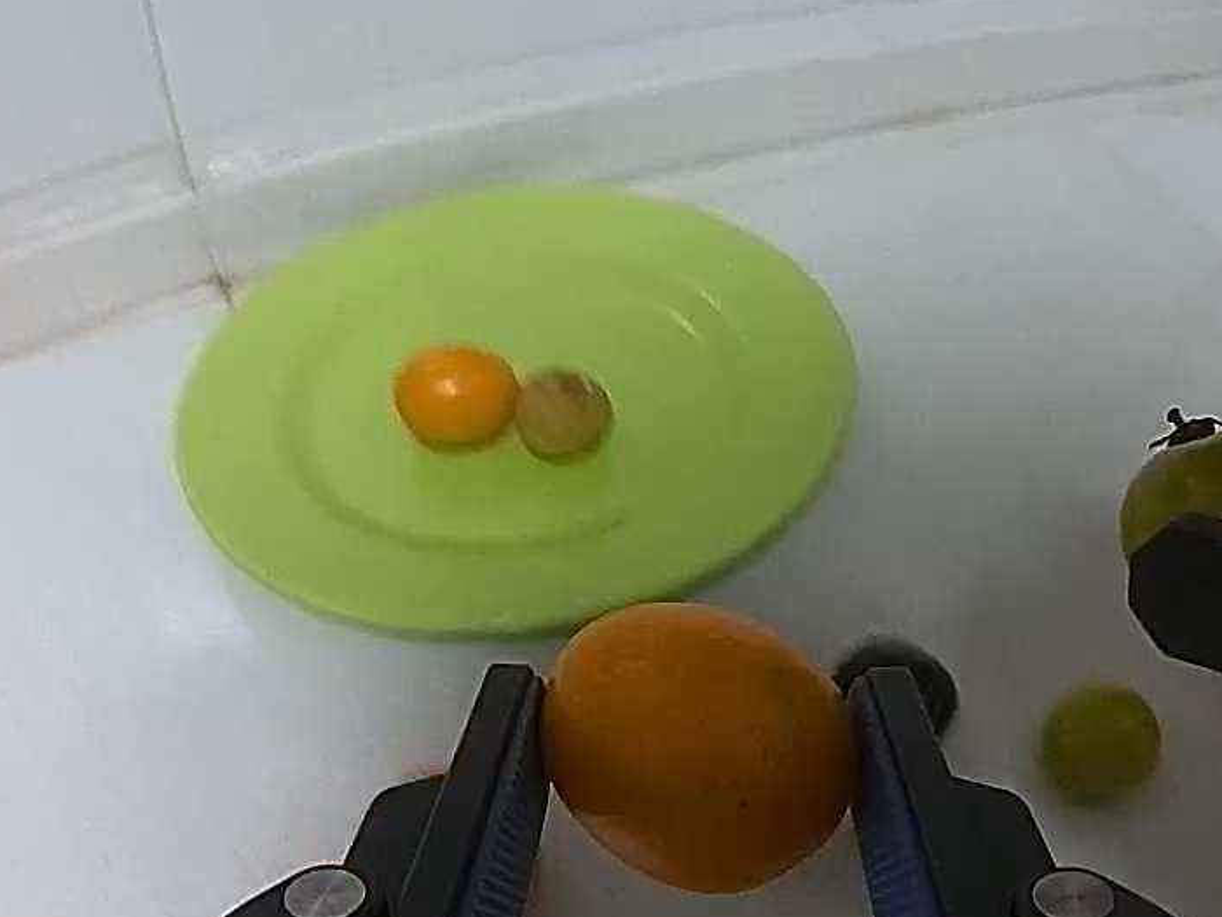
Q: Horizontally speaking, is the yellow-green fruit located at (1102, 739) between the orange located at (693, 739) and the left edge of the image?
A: no
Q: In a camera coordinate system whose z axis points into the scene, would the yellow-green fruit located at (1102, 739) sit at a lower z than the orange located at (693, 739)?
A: no
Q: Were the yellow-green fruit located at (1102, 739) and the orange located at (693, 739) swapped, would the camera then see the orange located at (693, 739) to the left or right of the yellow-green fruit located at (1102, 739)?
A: right
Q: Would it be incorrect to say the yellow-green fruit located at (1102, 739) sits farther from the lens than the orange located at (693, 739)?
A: no
